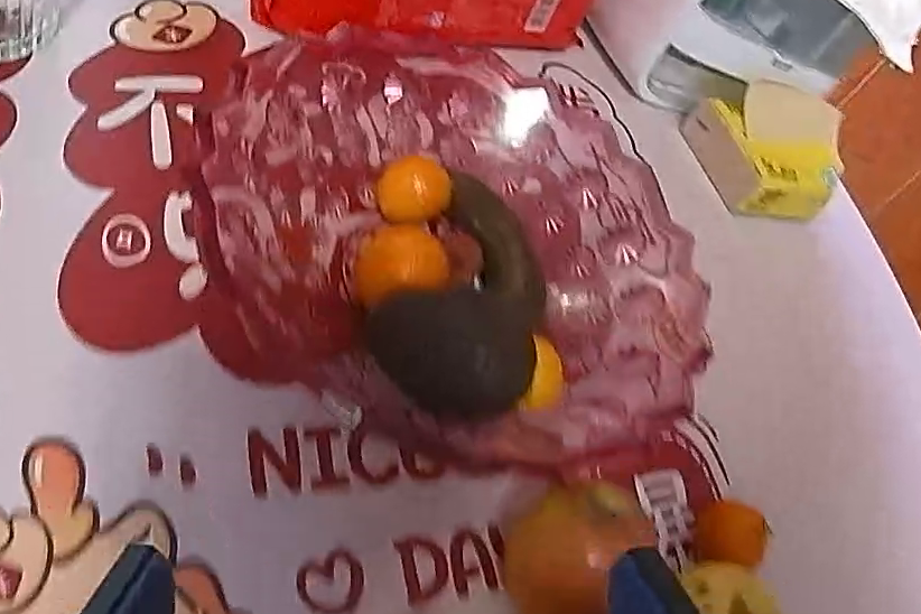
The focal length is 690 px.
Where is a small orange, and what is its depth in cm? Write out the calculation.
Pixel: (401, 258)
Edges: (354, 273), (444, 249)
Apparent size = sqrt((444 - 354)^2 + (273 - 249)^2) = 93 px
True size ≈ 4.5 cm
Depth = focal length * true size / apparent size = 690 * 4.5 / 93 = 33.4 cm
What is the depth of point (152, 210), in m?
0.341
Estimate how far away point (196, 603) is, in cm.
26.1
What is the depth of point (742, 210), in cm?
51.9
